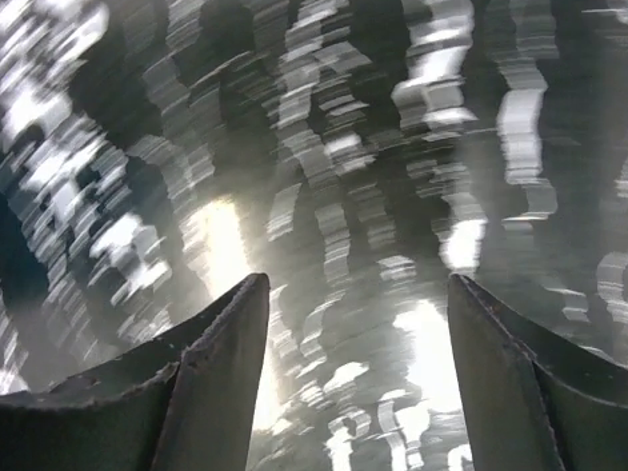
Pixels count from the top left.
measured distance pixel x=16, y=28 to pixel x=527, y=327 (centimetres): 30.2
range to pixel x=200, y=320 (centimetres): 11.3
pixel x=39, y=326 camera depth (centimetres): 32.8
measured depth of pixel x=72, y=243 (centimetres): 31.2
